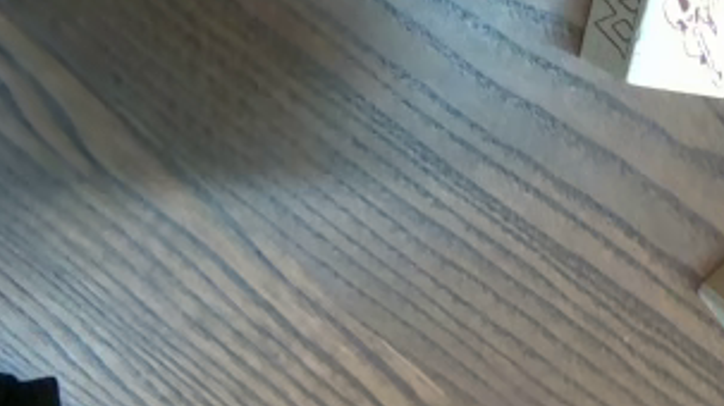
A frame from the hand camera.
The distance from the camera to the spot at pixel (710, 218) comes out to 240mm.
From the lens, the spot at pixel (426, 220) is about 223mm away.
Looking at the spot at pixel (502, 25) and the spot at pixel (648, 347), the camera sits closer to the spot at pixel (502, 25).
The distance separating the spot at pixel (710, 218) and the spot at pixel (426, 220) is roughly 93mm.
